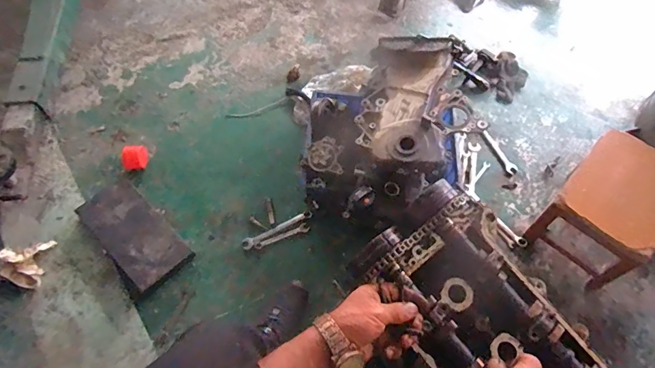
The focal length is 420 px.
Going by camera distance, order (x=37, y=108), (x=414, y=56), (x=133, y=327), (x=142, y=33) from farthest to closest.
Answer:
(x=142, y=33)
(x=37, y=108)
(x=414, y=56)
(x=133, y=327)

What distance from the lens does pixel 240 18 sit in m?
1.56

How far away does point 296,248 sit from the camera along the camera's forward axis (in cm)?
114.5

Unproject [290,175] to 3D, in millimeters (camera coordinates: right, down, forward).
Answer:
(-109, -26, 1242)

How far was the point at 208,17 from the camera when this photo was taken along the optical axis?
1.56 m

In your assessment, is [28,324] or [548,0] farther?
[548,0]

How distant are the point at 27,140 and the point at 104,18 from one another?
588 mm

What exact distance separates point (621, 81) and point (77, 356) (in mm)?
1819

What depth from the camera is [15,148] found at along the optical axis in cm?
122.9

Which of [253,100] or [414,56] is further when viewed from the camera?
[253,100]

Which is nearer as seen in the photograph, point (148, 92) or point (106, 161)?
point (106, 161)

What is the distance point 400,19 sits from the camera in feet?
5.00

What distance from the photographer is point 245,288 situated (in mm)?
1112

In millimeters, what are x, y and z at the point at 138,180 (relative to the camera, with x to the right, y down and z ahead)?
(-531, -12, 1199)

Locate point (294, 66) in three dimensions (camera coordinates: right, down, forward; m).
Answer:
(-0.113, -0.403, 1.430)

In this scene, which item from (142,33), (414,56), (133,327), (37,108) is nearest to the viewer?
(133,327)

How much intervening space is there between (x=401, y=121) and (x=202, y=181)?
1.957ft

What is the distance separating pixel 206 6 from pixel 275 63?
0.40 meters

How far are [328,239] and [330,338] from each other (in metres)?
0.69

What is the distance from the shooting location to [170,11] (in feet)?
5.22

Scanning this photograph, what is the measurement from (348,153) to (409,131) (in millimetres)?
169

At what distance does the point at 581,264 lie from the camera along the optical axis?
1.08m

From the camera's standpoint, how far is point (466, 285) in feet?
1.77
